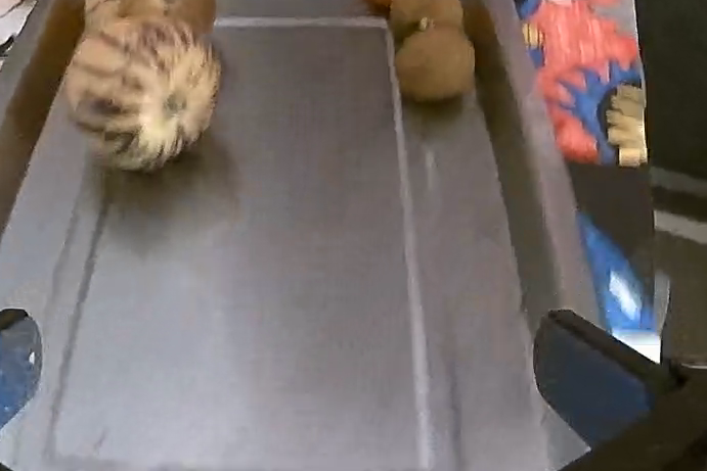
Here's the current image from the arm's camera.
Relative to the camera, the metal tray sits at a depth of 0.213m.
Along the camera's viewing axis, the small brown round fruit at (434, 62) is 0.273m out.
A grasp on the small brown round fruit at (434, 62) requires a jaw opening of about 0.029m.
